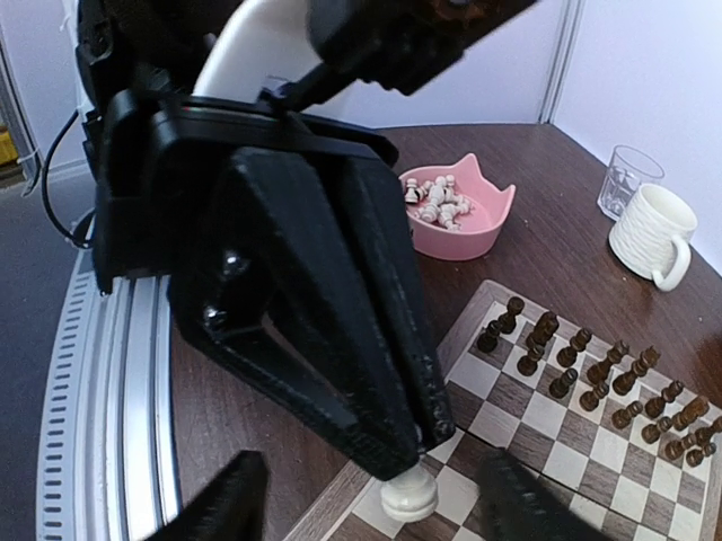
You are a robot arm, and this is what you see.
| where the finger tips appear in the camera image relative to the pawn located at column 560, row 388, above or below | Below |
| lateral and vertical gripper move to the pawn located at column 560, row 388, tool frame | 142 millimetres right / 96 millimetres down |
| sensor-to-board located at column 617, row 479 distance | 204 millimetres |
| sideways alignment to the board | 179 millimetres right |
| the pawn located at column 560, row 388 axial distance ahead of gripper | 132 millimetres |
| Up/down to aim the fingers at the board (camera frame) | Down |
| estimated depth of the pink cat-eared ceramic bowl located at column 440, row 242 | 373 millimetres |
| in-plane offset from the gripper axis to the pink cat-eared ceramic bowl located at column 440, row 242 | 70 millimetres right / 41 millimetres down |
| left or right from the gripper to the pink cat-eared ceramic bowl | Right |
